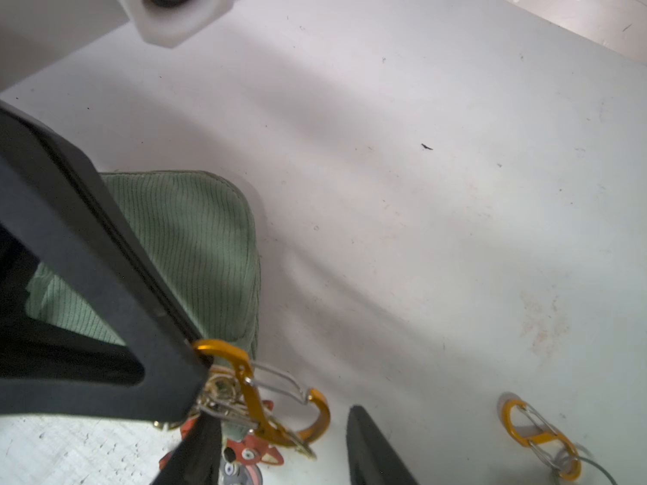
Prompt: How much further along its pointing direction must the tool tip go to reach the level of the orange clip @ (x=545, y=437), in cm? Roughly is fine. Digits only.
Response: 6

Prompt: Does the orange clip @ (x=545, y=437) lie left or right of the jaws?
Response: right

